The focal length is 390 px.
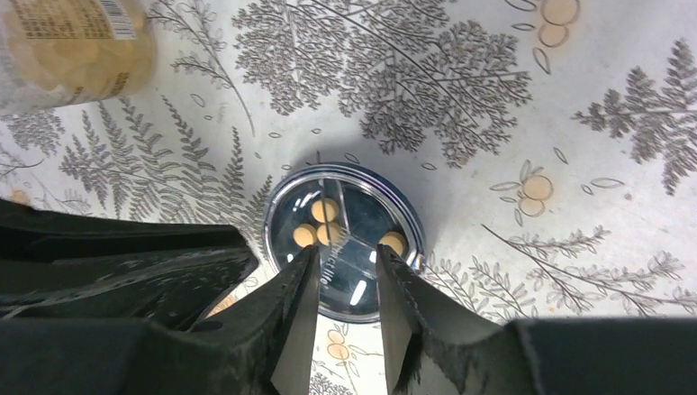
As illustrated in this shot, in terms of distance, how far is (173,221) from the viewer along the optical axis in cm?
22.5

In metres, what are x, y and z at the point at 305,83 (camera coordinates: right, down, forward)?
(-0.018, -0.047, 0.163)

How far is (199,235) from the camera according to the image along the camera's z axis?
0.17 m

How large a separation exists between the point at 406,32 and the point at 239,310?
0.364 feet

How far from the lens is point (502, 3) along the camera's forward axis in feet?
0.42

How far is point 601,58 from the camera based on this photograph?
0.402ft

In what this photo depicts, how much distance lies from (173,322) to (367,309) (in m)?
0.08

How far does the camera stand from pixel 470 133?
14.6 cm

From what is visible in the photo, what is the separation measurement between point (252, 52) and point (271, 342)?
137 millimetres

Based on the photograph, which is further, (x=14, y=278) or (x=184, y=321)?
(x=184, y=321)

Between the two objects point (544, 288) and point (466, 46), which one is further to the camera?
point (544, 288)

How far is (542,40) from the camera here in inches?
4.99

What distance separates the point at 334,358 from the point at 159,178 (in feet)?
0.46

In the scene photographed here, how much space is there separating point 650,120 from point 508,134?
43 mm

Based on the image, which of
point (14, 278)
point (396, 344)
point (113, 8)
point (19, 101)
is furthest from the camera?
point (113, 8)

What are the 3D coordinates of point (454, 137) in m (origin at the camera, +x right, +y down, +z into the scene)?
(0.040, -0.023, 0.149)

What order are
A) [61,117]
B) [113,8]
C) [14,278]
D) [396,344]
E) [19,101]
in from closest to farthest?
[396,344] < [14,278] < [19,101] < [113,8] < [61,117]

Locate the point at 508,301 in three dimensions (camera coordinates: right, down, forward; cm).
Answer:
(6.8, 4.4, 16.4)

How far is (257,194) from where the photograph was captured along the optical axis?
194 millimetres

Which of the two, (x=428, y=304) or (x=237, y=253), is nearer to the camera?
(x=428, y=304)

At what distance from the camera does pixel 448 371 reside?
0.05 metres

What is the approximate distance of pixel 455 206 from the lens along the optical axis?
0.16 m

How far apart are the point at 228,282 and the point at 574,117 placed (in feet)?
0.48
